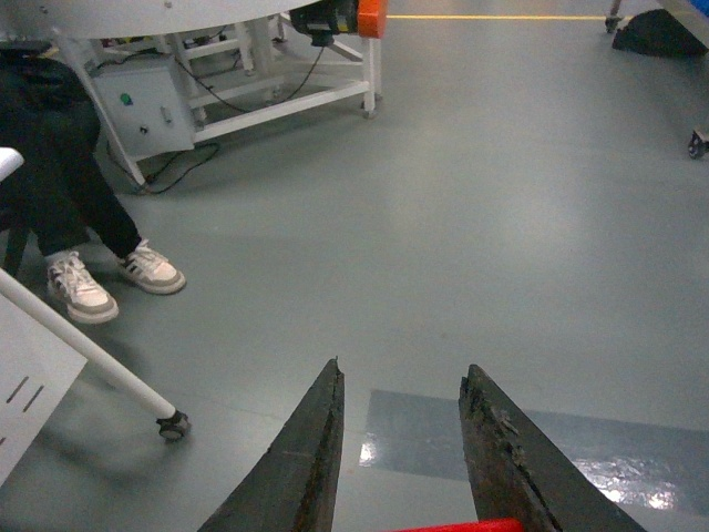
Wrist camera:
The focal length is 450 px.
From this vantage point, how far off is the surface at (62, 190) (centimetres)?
113.4cm
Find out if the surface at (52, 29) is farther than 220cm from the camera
no
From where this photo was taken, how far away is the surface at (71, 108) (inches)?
55.6in
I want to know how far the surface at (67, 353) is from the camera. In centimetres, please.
83.4cm
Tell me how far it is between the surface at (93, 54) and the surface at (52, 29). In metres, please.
0.185m
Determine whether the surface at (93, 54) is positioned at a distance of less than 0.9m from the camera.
no
